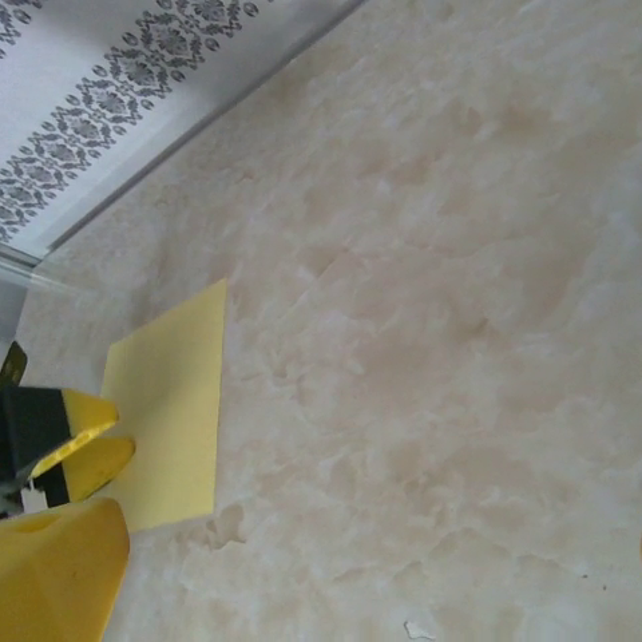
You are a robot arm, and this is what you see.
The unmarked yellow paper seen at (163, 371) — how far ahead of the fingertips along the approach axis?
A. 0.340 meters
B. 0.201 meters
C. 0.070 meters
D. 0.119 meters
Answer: A
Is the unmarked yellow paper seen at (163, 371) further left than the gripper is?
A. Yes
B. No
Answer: A
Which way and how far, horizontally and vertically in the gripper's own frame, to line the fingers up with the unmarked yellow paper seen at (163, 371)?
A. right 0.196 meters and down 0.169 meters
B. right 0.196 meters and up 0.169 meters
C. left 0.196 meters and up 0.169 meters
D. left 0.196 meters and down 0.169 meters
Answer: D
